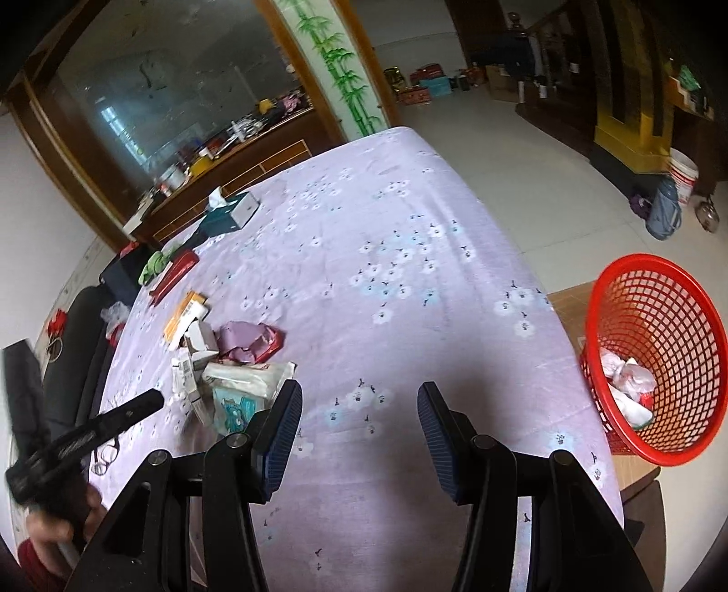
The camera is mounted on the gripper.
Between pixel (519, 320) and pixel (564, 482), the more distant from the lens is pixel (519, 320).
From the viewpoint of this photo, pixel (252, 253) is 48.7cm away.
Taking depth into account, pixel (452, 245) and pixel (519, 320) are 12.8cm apart.
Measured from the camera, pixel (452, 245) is 31.1cm away.
